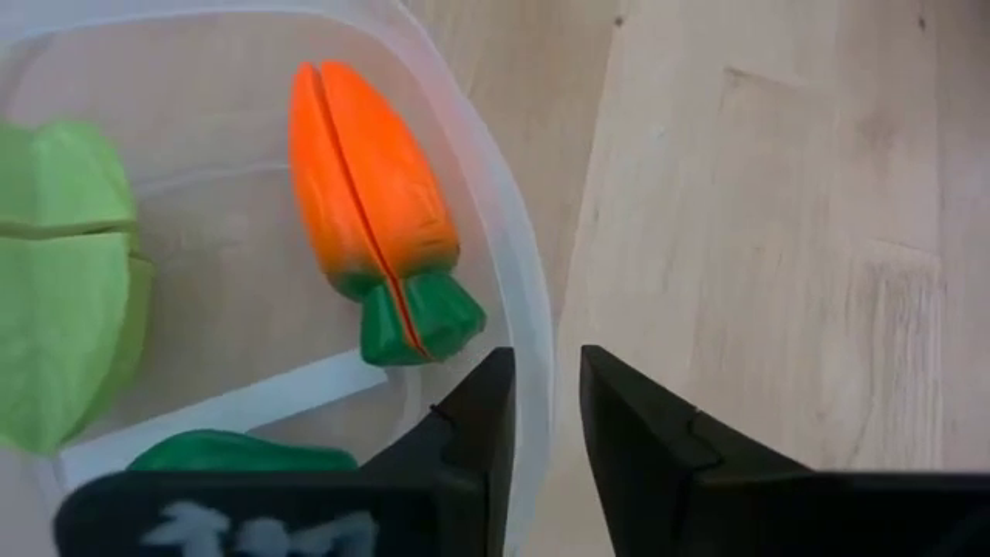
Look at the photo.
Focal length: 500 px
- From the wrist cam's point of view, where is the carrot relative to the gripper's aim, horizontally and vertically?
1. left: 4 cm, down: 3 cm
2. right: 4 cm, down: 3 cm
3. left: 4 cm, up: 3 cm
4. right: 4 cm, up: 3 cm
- 3
